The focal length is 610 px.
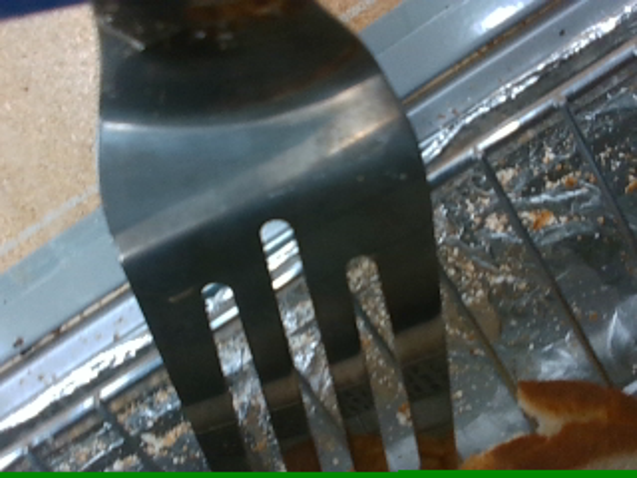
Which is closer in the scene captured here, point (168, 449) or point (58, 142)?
point (168, 449)

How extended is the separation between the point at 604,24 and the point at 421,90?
0.049 meters

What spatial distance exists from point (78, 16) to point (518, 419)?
214 millimetres

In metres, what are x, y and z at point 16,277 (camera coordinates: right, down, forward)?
(-0.095, 0.013, 0.188)

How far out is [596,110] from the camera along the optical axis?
18.0 cm

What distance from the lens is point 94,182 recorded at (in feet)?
0.804

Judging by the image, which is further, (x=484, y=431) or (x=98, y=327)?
(x=484, y=431)

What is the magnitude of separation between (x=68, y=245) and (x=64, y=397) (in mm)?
45

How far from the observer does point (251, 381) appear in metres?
0.201

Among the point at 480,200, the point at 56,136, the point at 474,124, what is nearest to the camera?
the point at 474,124

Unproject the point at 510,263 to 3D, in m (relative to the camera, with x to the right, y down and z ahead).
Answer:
(0.058, 0.009, 0.194)

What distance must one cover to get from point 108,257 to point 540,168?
0.132 metres

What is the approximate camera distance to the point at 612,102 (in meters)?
0.180

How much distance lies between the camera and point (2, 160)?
0.788 ft

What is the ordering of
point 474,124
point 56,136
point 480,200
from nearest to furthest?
1. point 474,124
2. point 480,200
3. point 56,136

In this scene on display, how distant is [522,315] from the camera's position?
19.8 centimetres

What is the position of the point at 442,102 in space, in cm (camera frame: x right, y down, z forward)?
(3.1, -3.6, 16.3)

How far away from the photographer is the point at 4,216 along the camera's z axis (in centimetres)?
24.6

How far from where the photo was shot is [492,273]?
19.5 centimetres

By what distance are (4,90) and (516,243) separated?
0.196 meters

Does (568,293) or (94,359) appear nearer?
(94,359)

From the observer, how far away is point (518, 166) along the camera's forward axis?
7.23 inches

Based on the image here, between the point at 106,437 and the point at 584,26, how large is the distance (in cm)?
18.4
